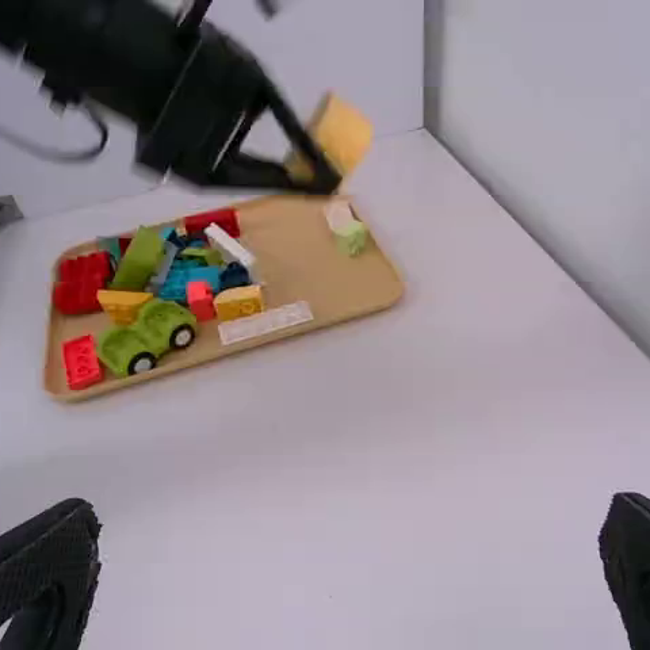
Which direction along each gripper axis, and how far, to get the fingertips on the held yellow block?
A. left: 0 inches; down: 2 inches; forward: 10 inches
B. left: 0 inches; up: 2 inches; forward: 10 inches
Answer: B
